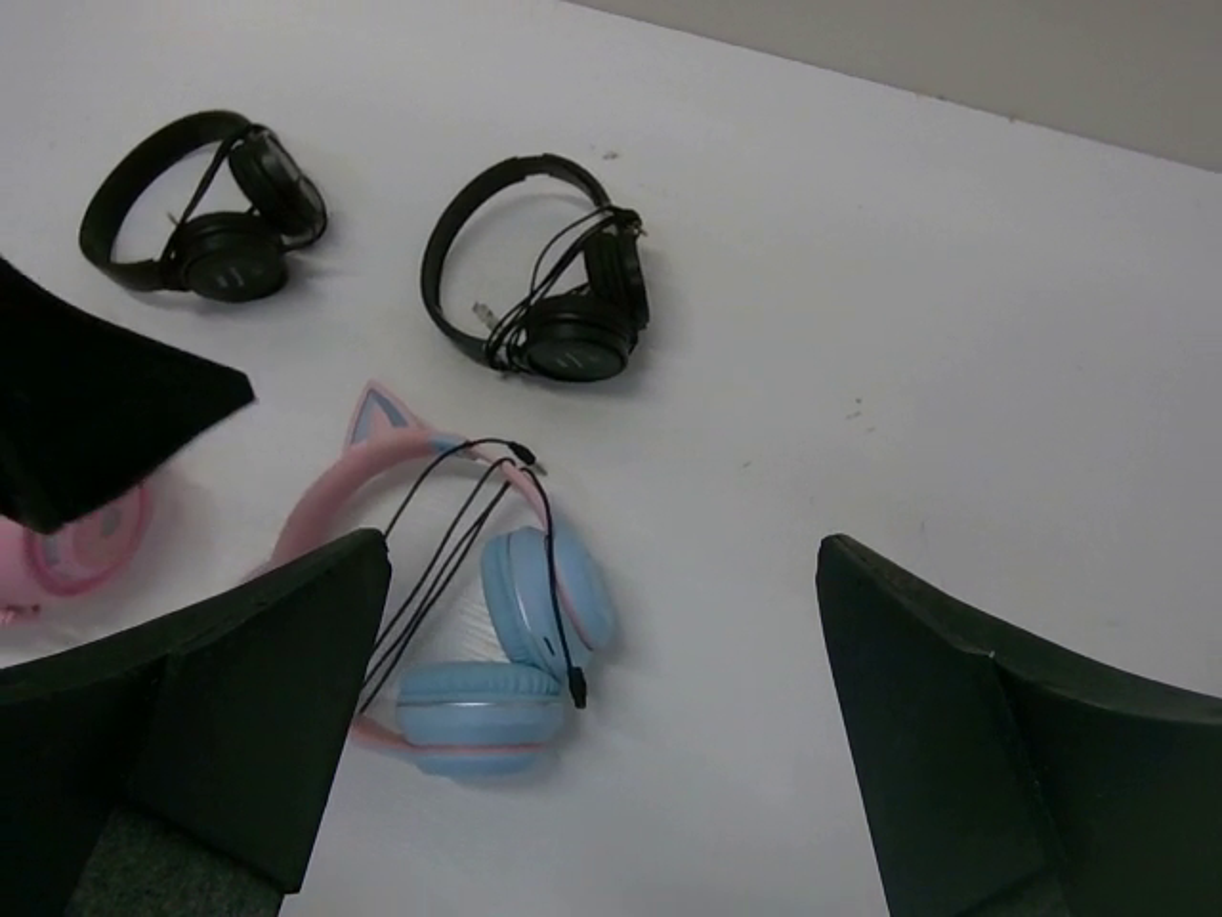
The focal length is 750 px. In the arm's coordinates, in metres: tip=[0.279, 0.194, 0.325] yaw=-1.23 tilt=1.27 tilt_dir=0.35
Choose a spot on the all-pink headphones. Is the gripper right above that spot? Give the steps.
All-pink headphones: at (44, 568)
Where the gripper would land: (638, 692)
Offset right in the picture ~ -0.310 m
Offset up in the picture ~ 0.055 m
Picture right, in the arm's axes = (cos(yaw), sin(yaw)) = (cos(-1.23), sin(-1.23)) = (0.334, -0.942)
Picture up, in the arm's axes = (-sin(yaw), cos(yaw)) = (0.942, 0.334)
Move = offset right * picture right + offset up * picture up = -0.310 * (0.334, -0.942) + 0.055 * (0.942, 0.334) = (-0.052, 0.310) m
New position = tip + move = (0.279, 0.194) + (-0.052, 0.310) = (0.227, 0.504) m
Distance to move = sqrt((-0.052)**2 + 0.310**2) = 0.314 m
Lined up (within 0.02 m)? 0.314 >= 0.02, so no
